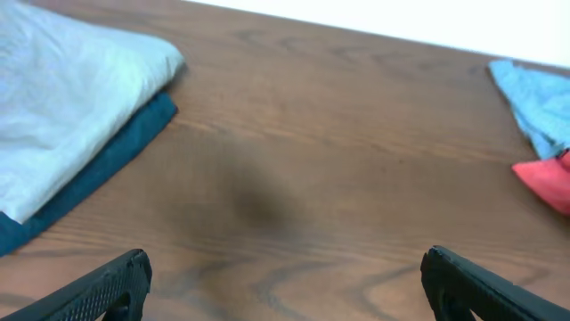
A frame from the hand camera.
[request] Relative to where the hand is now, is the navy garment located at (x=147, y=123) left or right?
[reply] Left.
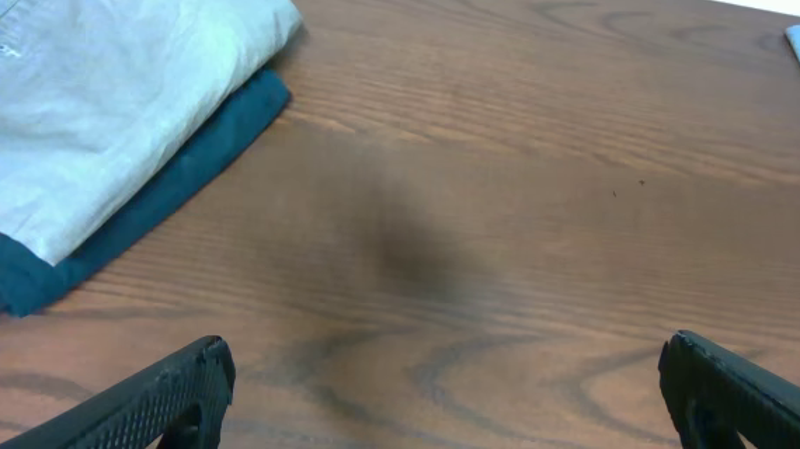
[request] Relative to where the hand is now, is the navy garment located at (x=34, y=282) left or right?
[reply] Left.
